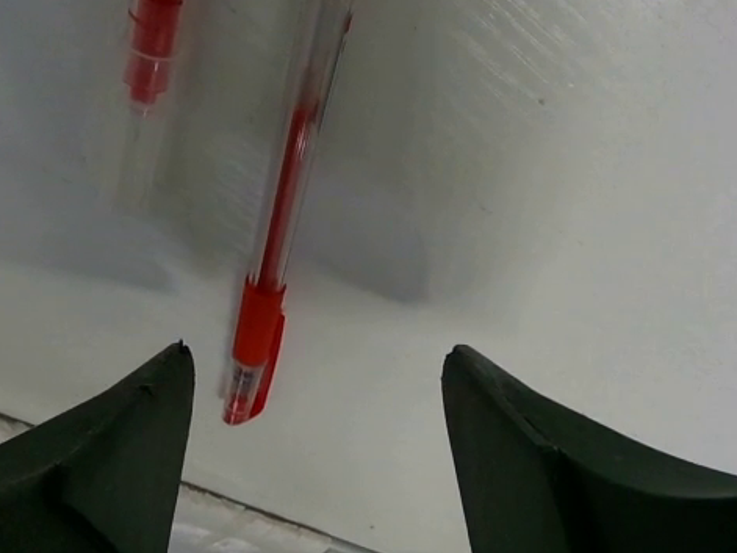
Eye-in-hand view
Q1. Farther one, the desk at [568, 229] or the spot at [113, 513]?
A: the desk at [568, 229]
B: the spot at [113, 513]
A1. A

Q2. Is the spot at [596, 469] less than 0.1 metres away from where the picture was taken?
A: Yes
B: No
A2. A

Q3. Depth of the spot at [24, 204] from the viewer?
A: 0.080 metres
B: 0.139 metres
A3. B

